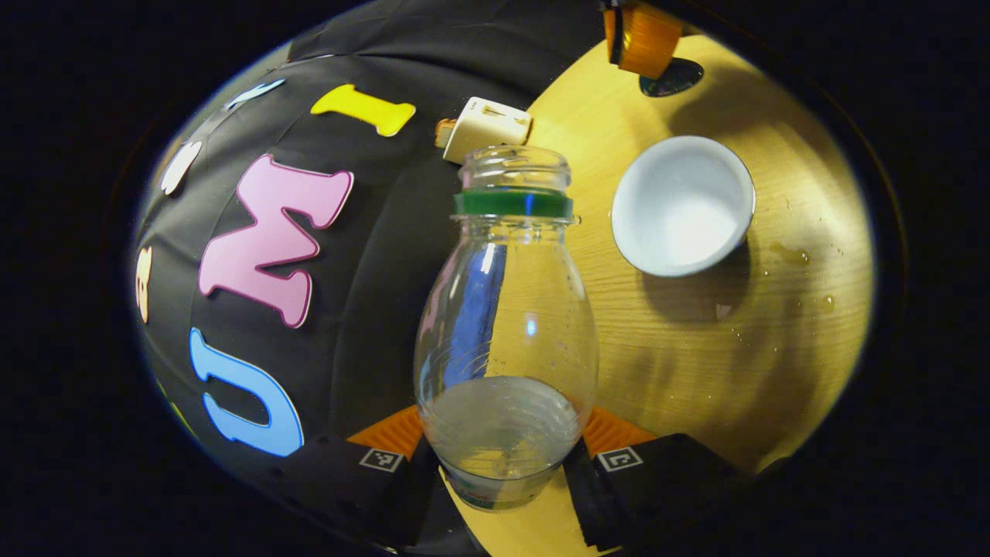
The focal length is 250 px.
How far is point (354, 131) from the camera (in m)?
0.391
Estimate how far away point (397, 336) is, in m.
0.471
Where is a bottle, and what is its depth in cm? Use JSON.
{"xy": [506, 339], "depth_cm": 6.7}
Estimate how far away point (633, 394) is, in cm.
13.2
